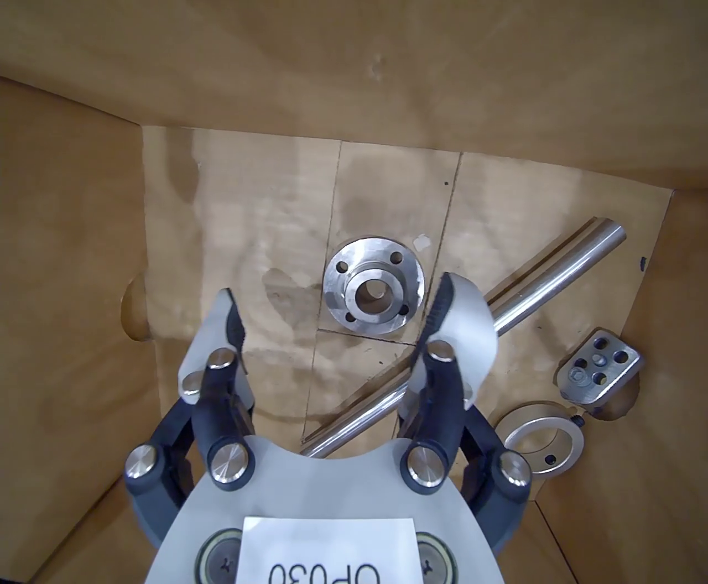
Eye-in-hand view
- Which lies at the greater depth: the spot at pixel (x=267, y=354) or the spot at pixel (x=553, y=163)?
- the spot at pixel (x=267, y=354)
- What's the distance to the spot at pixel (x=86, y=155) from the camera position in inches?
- 5 inches
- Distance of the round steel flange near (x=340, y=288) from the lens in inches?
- 6 inches
